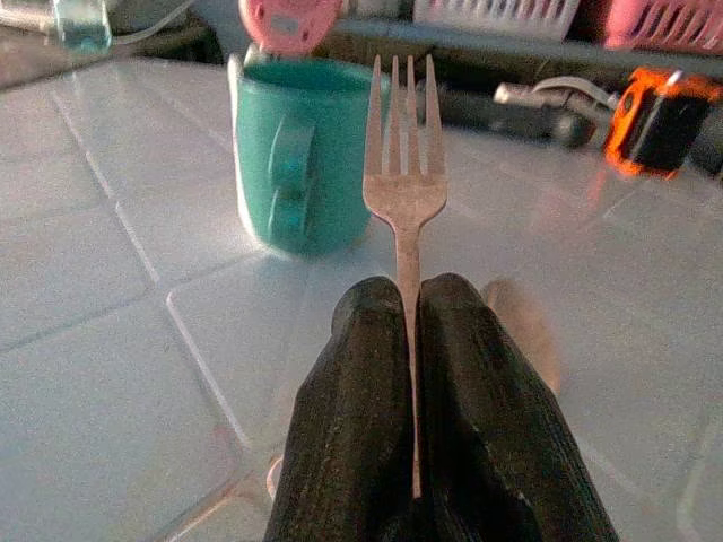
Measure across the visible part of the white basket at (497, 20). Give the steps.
Real size ≈ 21.1 cm
Opposite edges: (415, 20), (572, 20)
Size in the image = 572 - 415 = 157 px
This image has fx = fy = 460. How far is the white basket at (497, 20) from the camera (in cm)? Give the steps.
Distance from the camera = focal length × real size / size in the image = 460 × 21.1 / 157 = 61.8 cm
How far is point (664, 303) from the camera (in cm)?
27.1
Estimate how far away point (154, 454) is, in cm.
15.4
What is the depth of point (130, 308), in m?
0.214
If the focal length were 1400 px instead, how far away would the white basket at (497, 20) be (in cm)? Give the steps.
Distance from the camera = focal length × real size / size in the image = 1400 × 21.1 / 157 = 188.2 cm
